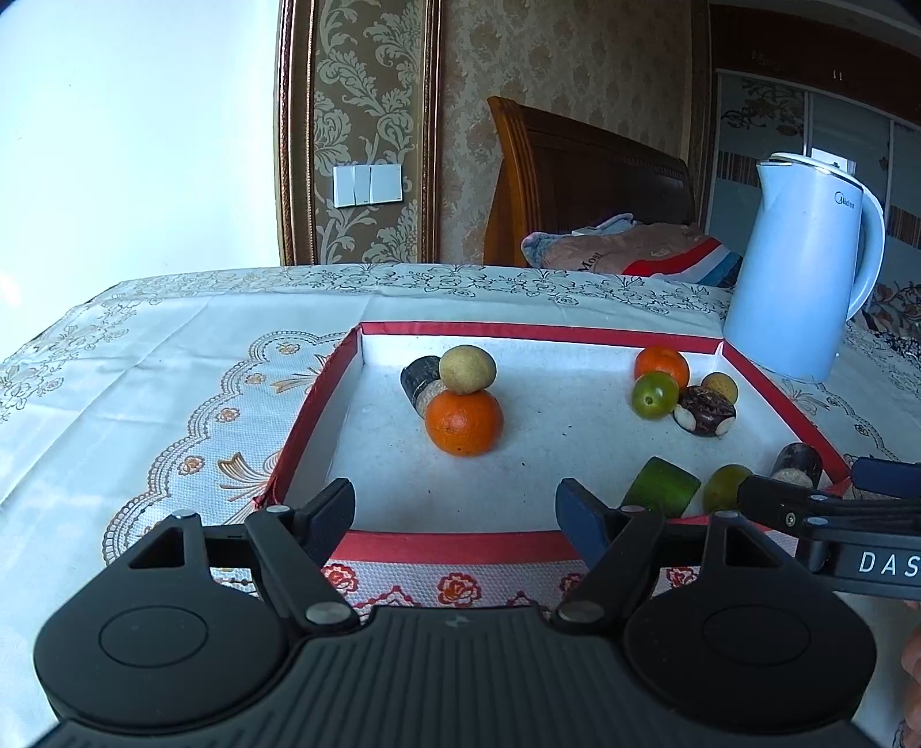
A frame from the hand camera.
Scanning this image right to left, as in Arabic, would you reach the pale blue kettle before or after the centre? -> before
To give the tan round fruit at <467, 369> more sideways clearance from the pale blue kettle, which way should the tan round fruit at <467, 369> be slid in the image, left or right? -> left
